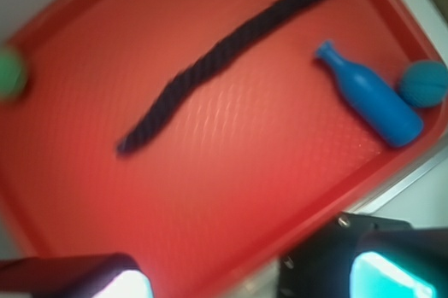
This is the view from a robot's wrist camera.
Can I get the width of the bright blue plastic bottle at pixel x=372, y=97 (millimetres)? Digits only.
32

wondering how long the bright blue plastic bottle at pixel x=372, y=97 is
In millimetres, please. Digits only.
115

